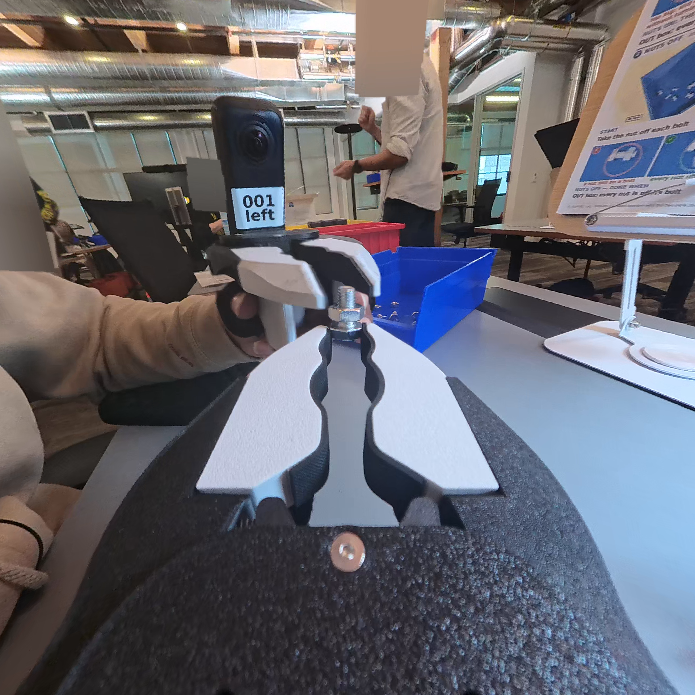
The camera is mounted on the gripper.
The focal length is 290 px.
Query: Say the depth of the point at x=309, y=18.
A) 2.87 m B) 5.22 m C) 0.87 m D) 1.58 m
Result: A
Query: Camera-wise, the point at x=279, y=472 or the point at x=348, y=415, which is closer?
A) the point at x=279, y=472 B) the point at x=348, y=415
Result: A
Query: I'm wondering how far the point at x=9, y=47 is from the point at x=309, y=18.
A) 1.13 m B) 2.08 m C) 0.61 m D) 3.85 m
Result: D
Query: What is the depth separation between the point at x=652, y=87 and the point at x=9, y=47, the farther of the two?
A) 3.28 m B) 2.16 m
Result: A
